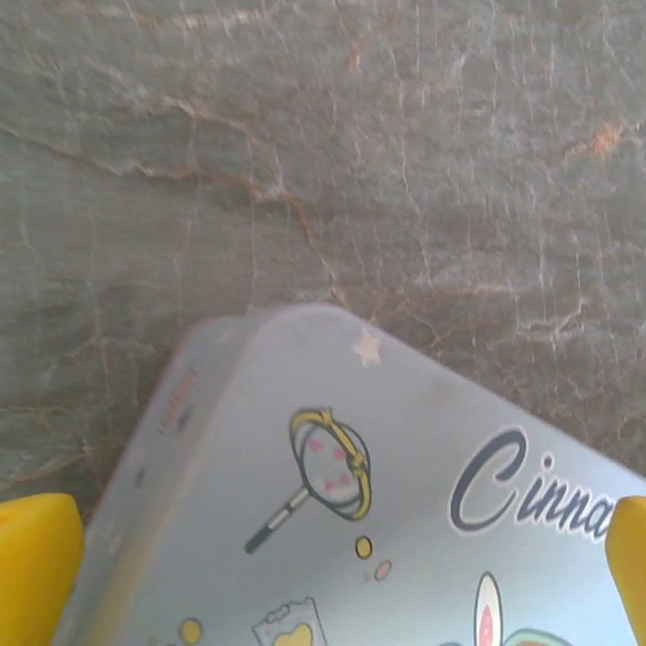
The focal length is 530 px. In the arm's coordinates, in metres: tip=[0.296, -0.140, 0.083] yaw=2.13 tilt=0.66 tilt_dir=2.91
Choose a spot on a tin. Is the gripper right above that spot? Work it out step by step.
Tin: at (357, 486)
Going straight down, the gripper lands at: (343, 520)
Offset right in the picture ≈ 0.001 m
Offset up in the picture ≈ 0.007 m
Picture right, in the arm's axes = (cos(yaw), sin(yaw)) = (cos(2.13), sin(2.13)) = (-0.531, 0.848)
Picture up, in the arm's axes = (-sin(yaw), cos(yaw)) = (-0.848, -0.531)
Move = offset right × picture right + offset up × picture up = 0.001 × (-0.531, 0.848) + 0.007 × (-0.848, -0.531) = (-0.006, -0.003) m
Goal = tip + move = (0.296, -0.140) + (-0.006, -0.003) = (0.290, -0.143) m
Distance to move = √((-0.006)² + (-0.003)²) = 0.007 m
Lined up (within 0.02 m)? 0.007 < 0.02, so yes
